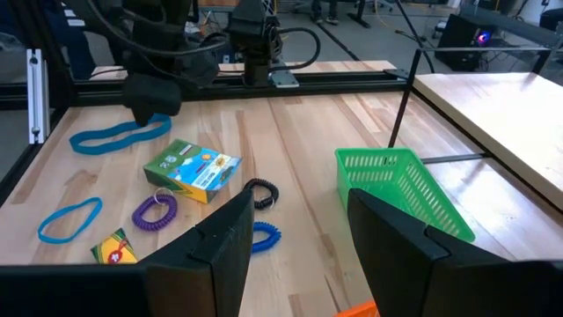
With the blue coil located at (x=265, y=245) and the purple coil located at (x=167, y=199) compared, the object at the greater distance from the fingertips is the purple coil.
The position of the black coil located at (x=262, y=203), relative to the blue coil located at (x=265, y=245) in the camera's left/right, up/down and forward/back directions, is 0.006m to the left, 0.039m up and 0.046m forward.
